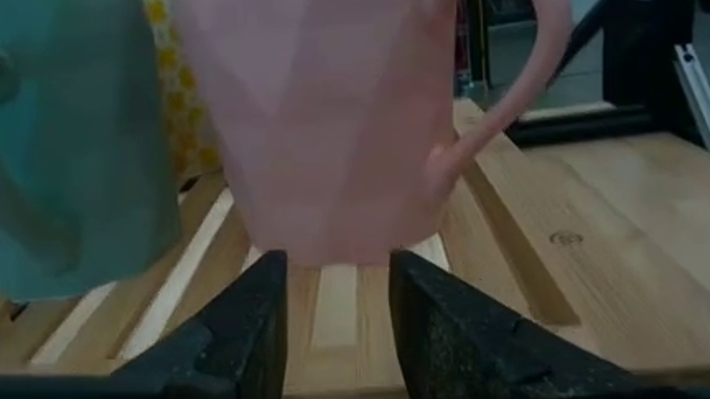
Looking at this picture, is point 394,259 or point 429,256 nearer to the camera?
point 394,259

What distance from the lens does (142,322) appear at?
0.149m

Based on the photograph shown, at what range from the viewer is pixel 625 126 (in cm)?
75.8

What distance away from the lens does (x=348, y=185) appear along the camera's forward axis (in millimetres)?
154

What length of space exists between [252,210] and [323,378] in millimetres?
65

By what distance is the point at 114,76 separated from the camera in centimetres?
15.5

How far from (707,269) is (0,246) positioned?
473mm

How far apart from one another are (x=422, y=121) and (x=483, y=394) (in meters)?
0.094

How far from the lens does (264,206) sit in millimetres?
163

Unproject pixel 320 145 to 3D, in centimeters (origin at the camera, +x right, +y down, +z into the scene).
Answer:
(-1.0, -1.5, 14.7)

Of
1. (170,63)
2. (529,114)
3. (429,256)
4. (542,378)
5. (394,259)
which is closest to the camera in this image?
(542,378)

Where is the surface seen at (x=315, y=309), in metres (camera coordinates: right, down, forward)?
(-0.011, 0.029, 0.144)

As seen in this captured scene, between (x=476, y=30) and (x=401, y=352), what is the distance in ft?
15.597

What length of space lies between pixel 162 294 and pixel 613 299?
0.125 m

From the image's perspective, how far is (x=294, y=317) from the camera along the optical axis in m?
0.142

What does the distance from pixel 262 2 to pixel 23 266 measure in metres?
0.113

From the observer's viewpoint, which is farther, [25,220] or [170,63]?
[170,63]

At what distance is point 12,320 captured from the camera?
0.519 ft

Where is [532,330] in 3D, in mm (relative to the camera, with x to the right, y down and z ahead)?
(24, 17, 75)

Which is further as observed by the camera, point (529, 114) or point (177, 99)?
point (529, 114)

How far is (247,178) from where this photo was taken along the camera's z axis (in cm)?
16.1

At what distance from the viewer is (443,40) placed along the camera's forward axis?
0.147m

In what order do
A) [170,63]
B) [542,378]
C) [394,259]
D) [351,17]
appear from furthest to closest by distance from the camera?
1. [170,63]
2. [351,17]
3. [394,259]
4. [542,378]
